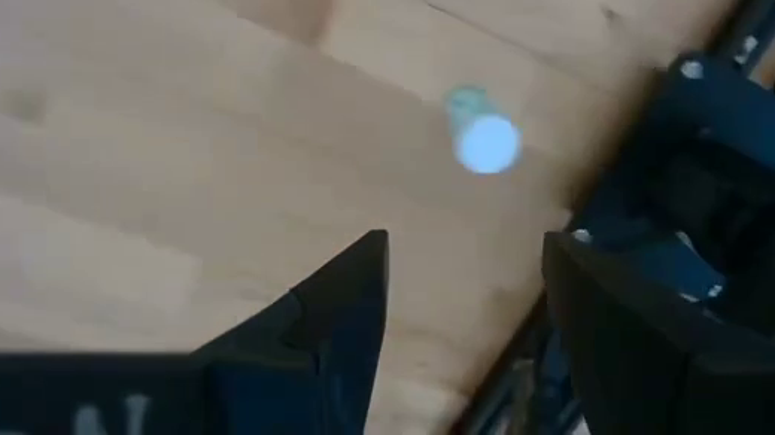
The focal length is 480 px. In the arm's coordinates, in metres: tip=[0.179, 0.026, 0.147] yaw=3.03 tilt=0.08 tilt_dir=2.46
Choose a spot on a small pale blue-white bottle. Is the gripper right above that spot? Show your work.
Small pale blue-white bottle: at (485, 134)
Going straight down, the gripper lands at: (428, 79)
Gap right in the picture ≈ 0.020 m
Gap up in the picture ≈ -0.011 m
Picture right, in the arm's axes = (cos(yaw), sin(yaw)) = (cos(3.03), sin(3.03)) = (-0.994, 0.111)
Picture up, in the arm's axes = (-sin(yaw), cos(yaw)) = (-0.111, -0.994)
Move = gap right × picture right + gap up × picture up = 0.020 × (-0.994, 0.111) + (-0.011) × (-0.111, -0.994) = (-0.019, 0.013) m
Goal = tip + move = (0.179, 0.026) + (-0.019, 0.013) = (0.160, 0.039) m
Length of the move = √((-0.019)² + 0.013²) = 0.023 m
Lined up (within 0.02 m)? 0.023 ≥ 0.02, so no
